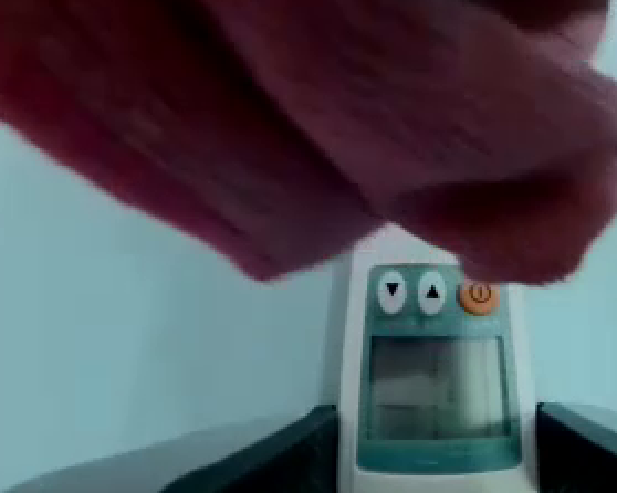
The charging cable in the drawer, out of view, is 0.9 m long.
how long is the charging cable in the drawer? The charging cable is 0.9 m long.
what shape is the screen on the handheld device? The screen is rectangular.
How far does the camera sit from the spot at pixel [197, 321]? 13.0 cm
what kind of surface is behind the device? It's a plain, smooth, pale blue surface.
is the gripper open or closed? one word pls Open
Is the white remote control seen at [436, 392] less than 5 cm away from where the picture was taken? No
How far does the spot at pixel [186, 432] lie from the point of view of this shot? 11.1 cm
